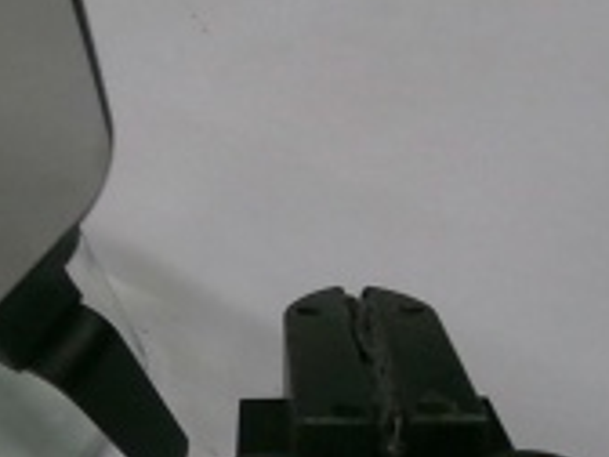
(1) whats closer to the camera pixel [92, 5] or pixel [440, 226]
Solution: pixel [440, 226]
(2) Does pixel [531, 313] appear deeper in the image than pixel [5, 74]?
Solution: Yes.
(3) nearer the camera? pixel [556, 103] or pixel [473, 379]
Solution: pixel [473, 379]
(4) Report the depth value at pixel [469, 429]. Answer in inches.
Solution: 3.0
